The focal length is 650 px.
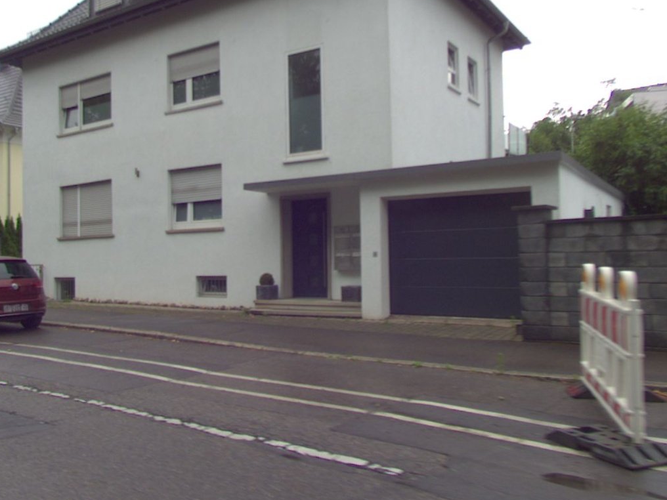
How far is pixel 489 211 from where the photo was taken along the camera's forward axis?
11.8 metres

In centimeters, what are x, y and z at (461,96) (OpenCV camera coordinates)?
(320, -377, 1695)

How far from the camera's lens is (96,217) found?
1777 cm

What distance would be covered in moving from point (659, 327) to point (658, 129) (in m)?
12.4

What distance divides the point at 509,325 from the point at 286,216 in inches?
217

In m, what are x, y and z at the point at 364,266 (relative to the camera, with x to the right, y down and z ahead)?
(0.57, 0.29, 12.58)

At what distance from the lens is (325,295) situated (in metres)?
14.3

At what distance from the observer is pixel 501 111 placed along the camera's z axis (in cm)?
1988

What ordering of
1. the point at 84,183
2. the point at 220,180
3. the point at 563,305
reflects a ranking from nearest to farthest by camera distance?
the point at 563,305
the point at 220,180
the point at 84,183

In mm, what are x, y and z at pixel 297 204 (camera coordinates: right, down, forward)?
(-811, -984, 14623)

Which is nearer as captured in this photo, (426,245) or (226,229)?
(426,245)

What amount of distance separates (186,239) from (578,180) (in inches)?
348

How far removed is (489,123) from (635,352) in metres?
14.2

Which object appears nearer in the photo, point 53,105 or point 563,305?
point 563,305

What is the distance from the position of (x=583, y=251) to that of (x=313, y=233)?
6.31 metres

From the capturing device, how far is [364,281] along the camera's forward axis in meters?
12.6

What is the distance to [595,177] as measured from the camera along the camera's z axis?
12983mm

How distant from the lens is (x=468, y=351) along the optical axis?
9121 millimetres

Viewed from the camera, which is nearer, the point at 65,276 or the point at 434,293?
the point at 434,293

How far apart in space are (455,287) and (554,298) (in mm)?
2630

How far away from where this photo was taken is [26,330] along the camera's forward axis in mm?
12300

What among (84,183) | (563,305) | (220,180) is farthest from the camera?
(84,183)

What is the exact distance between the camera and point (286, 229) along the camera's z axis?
14.5 metres
